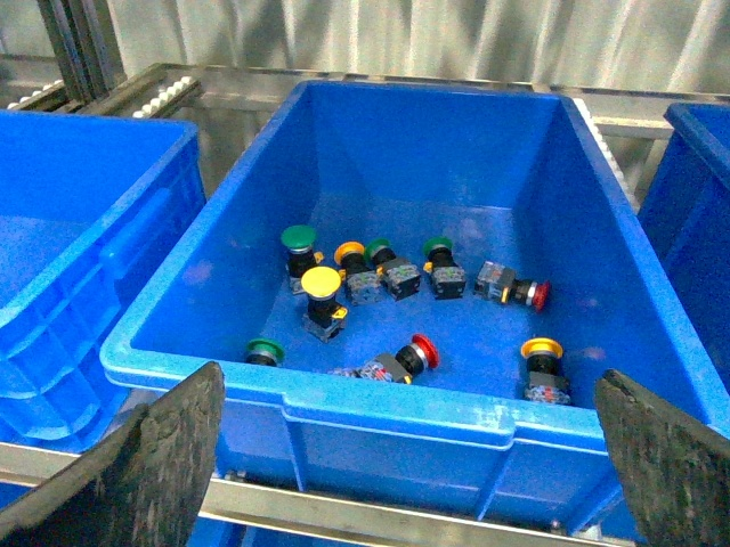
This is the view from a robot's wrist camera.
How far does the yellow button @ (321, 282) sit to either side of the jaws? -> 52 millimeters to the left, roughly.
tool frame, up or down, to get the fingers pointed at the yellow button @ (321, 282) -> You'd move down.
